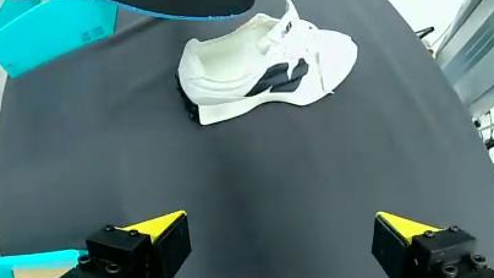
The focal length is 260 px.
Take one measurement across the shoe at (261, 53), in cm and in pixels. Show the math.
Actual size ≈ 12.5 cm
Opposite edges: (249, 21), (281, 101)
Apparent size = √((281 - 249)² + (101 - 21)²) = 86 px
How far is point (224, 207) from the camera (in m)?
0.318
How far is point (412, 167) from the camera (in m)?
0.384
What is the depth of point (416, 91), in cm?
45.8
